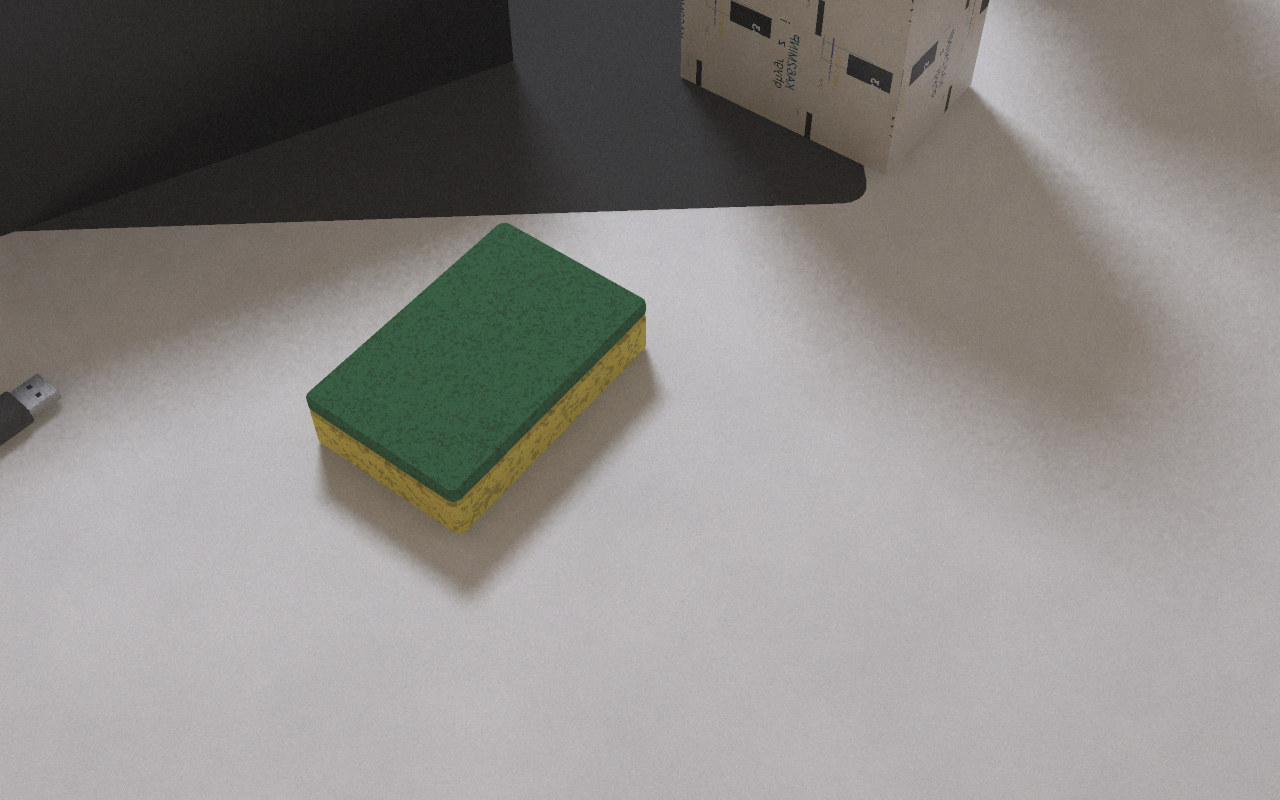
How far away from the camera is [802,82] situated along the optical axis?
0.58m

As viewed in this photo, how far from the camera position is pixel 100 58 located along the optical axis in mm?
532

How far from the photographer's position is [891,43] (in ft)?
1.76

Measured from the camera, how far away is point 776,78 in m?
0.58

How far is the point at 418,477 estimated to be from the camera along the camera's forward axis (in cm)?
46.8

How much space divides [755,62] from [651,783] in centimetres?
29.4

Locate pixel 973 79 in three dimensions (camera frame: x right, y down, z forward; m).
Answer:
(0.140, -0.134, 0.619)

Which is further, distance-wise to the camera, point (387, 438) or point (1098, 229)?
point (1098, 229)

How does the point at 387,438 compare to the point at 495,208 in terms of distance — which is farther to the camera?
the point at 495,208

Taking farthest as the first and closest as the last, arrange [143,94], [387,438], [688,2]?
[688,2], [143,94], [387,438]

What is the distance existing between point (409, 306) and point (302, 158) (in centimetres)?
11.8

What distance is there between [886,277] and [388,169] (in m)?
0.20

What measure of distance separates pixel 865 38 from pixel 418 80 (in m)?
0.19

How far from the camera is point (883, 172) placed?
0.58 metres

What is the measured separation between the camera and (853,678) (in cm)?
44.9

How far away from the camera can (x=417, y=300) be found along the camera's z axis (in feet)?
1.68

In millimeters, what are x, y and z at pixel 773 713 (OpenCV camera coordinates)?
(40, 94, 442)
